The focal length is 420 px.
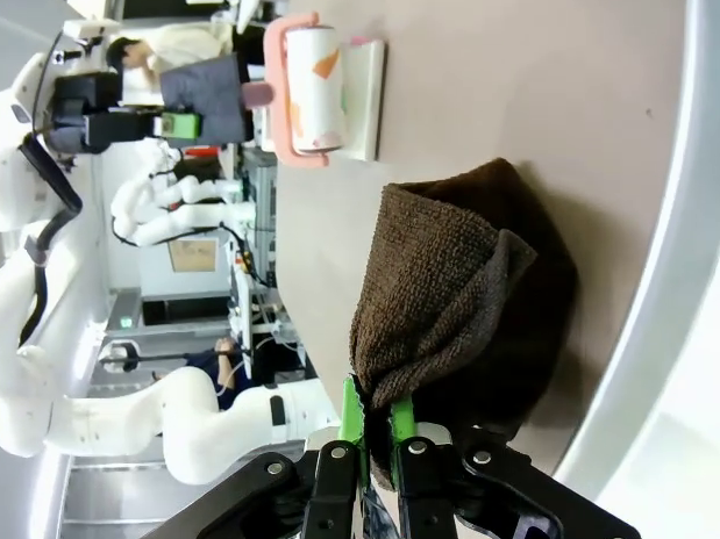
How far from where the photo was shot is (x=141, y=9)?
4.35 metres

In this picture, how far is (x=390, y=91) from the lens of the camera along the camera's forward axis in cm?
33.2

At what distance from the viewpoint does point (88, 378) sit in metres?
3.70

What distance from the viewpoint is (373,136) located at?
35.1 cm

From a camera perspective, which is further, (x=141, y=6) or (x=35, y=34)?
(x=141, y=6)

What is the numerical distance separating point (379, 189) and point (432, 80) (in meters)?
0.12

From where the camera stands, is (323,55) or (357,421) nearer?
(357,421)

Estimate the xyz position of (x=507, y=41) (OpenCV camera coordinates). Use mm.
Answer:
(79, -123, 196)

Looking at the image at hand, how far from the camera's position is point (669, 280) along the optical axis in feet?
0.35

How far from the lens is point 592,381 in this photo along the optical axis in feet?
0.53

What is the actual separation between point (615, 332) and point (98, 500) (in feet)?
12.58

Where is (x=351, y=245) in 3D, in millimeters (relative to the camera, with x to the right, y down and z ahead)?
(-8, -24, 436)

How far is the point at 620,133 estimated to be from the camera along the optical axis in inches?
5.55

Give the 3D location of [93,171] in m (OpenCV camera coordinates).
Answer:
(-3.371, -1.255, 4.558)

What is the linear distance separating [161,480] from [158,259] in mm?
3094

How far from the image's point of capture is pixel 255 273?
225.5 centimetres

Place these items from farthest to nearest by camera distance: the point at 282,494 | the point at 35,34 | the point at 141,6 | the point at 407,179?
the point at 141,6
the point at 35,34
the point at 407,179
the point at 282,494

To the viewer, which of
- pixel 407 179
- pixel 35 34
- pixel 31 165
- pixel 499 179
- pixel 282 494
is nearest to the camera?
pixel 282 494

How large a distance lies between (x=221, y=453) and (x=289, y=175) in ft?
1.62

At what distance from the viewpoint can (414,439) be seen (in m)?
0.10

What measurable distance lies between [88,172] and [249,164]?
11.502 feet

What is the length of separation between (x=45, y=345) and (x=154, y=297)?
2.45 meters

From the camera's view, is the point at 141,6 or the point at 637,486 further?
the point at 141,6
